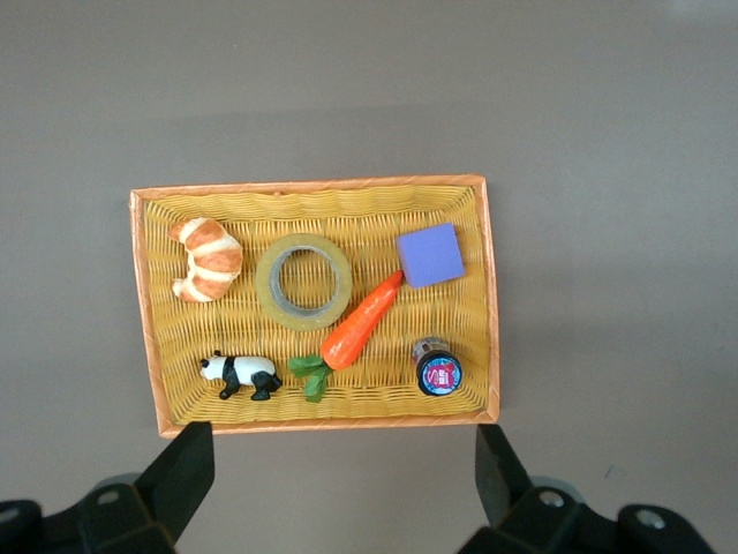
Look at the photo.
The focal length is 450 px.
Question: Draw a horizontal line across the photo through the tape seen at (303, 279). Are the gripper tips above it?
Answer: no

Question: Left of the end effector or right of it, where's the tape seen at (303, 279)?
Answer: left

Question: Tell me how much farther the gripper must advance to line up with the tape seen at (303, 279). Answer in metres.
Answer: 0.400 m

